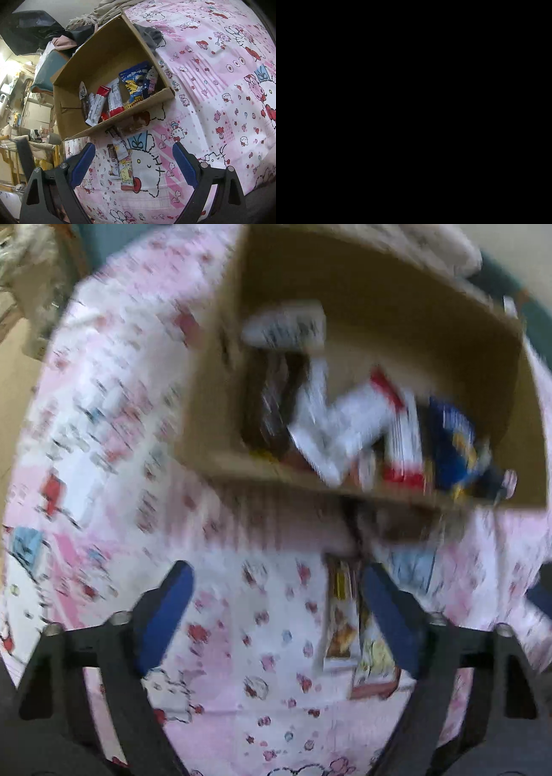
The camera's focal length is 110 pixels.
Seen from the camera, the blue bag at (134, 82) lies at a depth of 20.2 centimeters.
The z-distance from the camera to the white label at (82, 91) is 30.5 centimeters.
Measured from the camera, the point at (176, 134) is 17.7 centimeters away.
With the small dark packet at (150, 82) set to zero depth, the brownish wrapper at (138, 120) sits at 5.5 centimeters.
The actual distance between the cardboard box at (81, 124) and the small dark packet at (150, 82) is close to 24.9 centimeters.
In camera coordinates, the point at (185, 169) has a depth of 7.6 centimeters.
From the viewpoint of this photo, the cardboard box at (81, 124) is 30.6 centimeters away.
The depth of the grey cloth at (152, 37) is 23.6 centimeters.
